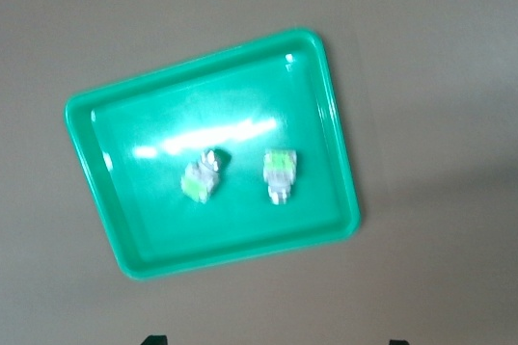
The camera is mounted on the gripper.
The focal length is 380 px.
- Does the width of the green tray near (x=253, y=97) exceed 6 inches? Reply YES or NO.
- YES
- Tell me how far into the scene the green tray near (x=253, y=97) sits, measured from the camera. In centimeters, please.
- ~46.2 centimeters
